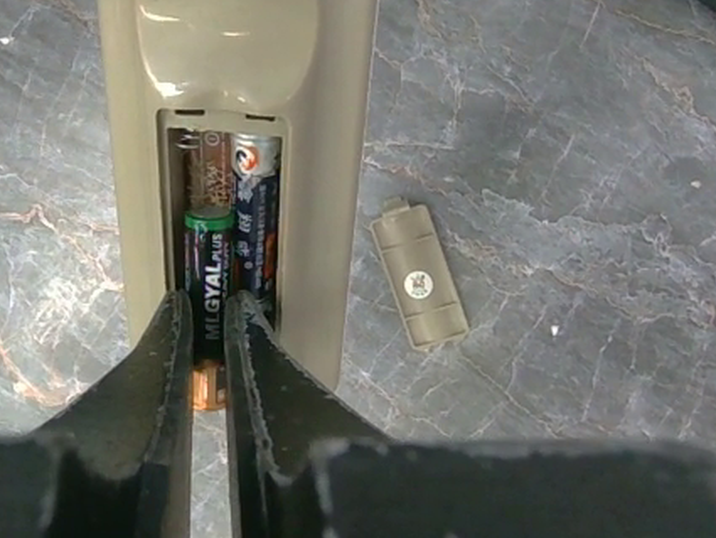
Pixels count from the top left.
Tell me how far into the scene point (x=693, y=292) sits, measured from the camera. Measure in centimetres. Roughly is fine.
~31 cm
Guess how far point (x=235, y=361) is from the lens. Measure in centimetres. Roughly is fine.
~10 cm
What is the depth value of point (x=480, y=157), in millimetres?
~304 mm
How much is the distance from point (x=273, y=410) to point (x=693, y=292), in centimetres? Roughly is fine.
~26 cm
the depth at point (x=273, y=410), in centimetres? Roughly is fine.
~9 cm
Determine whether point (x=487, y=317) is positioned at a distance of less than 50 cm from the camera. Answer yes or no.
yes
